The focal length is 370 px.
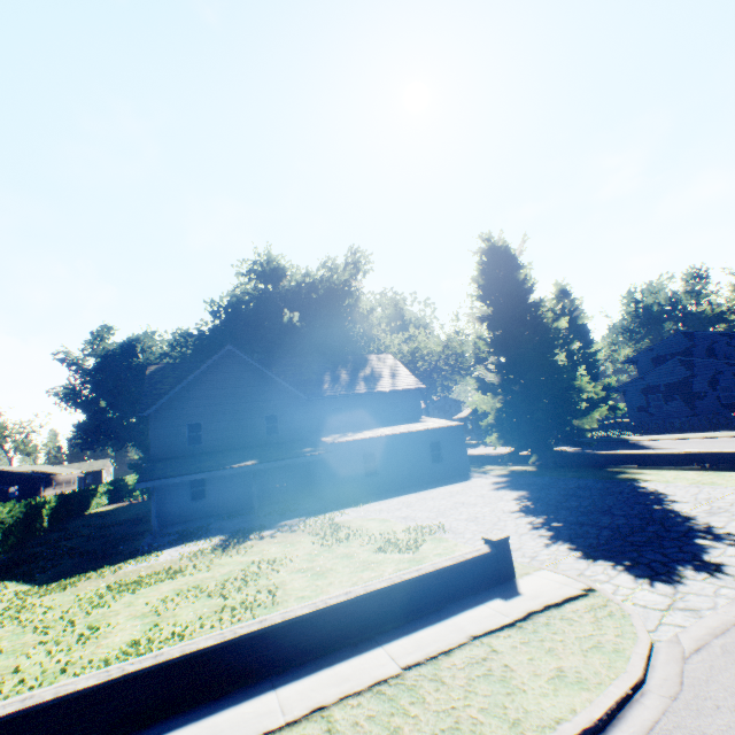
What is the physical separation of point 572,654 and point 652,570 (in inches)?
145

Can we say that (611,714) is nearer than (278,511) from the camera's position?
Yes

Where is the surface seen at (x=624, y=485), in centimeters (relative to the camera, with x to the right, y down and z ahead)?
(1091, 500, 1562)

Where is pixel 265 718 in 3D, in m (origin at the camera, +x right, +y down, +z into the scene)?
(-1.37, 4.72, 4.95)

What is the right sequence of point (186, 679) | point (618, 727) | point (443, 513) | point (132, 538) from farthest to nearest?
point (132, 538) > point (443, 513) > point (186, 679) > point (618, 727)

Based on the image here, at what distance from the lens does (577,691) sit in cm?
462

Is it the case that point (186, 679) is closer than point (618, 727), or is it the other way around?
point (618, 727)

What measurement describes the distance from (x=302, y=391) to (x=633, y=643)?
24.6m

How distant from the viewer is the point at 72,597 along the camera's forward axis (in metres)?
11.3

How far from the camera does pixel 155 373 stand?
27531 millimetres

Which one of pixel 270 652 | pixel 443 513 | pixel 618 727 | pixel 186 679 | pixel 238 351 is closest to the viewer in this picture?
pixel 618 727

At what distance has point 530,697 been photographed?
4.63 metres

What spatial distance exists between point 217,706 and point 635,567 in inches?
326

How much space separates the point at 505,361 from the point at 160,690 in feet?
70.8

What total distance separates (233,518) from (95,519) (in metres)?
17.2

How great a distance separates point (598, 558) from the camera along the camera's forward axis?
8609 mm

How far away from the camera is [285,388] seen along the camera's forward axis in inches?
1074

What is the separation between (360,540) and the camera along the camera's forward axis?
13078mm

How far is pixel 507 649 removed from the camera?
5.65m

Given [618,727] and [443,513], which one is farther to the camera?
[443,513]

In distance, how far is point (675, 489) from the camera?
45.0 ft

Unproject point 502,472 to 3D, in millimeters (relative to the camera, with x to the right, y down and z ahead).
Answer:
(8755, 6818, 23844)

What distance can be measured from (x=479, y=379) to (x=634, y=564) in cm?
6391
